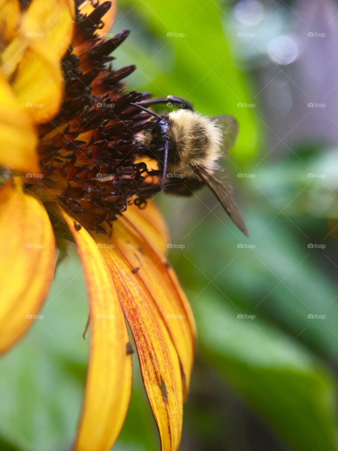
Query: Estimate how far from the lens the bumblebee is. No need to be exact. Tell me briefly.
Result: 58 millimeters from the camera.
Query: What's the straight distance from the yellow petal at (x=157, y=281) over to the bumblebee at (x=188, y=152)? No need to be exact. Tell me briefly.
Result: Around 15 millimeters.
